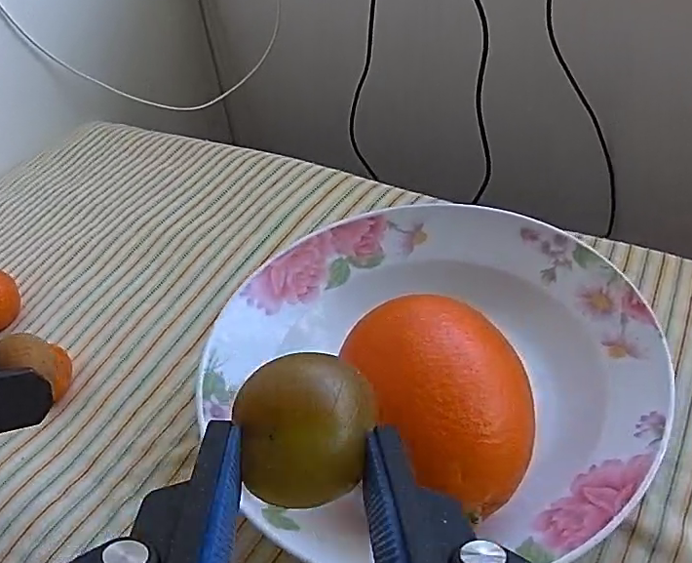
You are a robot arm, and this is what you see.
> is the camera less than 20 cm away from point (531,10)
no
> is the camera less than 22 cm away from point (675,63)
no
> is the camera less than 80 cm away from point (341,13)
yes
